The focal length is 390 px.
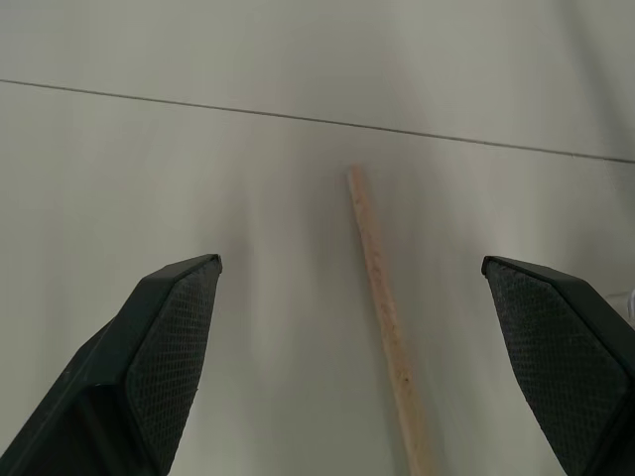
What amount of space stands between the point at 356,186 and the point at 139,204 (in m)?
0.085

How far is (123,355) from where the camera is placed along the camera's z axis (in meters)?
0.059

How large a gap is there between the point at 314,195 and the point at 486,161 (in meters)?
0.082

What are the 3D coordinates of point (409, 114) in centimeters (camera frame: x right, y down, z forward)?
(4.2, -5.8, 18.2)

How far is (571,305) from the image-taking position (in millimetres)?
69

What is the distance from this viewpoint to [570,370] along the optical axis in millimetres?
68

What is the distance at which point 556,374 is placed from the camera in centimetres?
7.2

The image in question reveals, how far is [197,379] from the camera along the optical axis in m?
0.085

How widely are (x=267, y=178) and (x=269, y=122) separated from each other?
2.8cm

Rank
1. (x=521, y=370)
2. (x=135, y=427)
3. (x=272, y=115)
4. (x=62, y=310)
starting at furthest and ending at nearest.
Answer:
(x=272, y=115) → (x=62, y=310) → (x=521, y=370) → (x=135, y=427)

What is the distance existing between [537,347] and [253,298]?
0.297ft

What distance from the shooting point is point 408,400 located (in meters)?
0.128

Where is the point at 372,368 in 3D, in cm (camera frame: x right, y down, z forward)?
(1.8, 4.4, 13.3)

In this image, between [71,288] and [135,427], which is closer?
[135,427]

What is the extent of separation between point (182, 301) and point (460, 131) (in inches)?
6.05

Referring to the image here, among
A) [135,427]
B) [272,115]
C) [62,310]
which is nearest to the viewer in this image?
[135,427]

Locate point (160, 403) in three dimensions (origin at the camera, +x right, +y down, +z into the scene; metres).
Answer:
(-0.027, 0.028, 0.066)

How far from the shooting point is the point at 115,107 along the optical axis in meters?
0.162

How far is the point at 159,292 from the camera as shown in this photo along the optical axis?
2.81 inches

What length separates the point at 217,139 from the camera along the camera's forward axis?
0.163 m

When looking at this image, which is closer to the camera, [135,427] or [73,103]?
[135,427]

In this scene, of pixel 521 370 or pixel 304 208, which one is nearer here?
pixel 521 370

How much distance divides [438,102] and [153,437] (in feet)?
0.584
